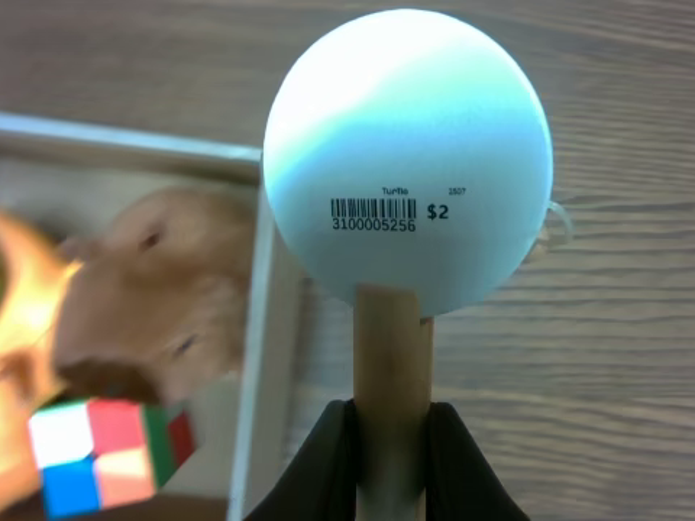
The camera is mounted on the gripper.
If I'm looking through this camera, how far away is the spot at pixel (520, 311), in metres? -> 0.268 m.
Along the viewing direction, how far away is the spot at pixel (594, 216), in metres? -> 0.265 m.
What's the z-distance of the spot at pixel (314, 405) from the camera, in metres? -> 0.276 m.
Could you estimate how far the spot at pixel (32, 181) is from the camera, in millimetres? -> 279 mm.
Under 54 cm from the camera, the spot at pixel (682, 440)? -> Yes.
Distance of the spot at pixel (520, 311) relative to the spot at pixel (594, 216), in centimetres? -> 7.1 cm.
